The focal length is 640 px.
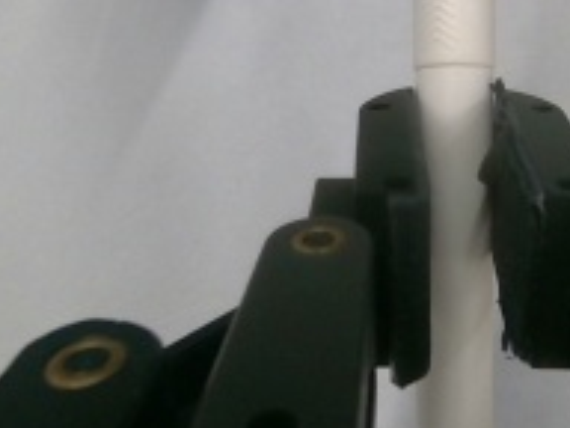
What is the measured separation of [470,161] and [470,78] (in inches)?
0.57

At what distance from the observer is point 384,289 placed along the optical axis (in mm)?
87

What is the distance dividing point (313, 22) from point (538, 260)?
5.14 inches

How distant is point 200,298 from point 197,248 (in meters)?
0.014

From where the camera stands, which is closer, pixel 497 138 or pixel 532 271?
pixel 532 271

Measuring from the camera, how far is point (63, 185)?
19.6 cm

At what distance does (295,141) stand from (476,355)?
93 mm

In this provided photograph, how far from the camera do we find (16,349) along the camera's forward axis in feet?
0.625

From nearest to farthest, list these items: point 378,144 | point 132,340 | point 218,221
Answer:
point 132,340 → point 378,144 → point 218,221

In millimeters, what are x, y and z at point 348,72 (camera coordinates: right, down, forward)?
(19, -41, 188)

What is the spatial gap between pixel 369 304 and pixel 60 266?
0.141 metres

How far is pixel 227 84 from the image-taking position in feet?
0.635

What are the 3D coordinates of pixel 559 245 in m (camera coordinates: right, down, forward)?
(0.036, 0.004, 0.080)

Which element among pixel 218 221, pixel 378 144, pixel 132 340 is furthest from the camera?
pixel 218 221

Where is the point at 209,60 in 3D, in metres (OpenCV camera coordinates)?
(-0.021, -0.045, 0.196)

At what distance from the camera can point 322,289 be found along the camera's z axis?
0.072m

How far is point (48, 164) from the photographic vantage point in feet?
0.649

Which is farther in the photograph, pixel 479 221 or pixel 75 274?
pixel 75 274

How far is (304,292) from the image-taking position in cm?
7.2

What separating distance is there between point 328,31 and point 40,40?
0.085 meters

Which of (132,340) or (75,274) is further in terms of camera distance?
(75,274)

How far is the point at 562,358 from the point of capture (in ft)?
0.282

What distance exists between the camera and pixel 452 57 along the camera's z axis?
10.8cm
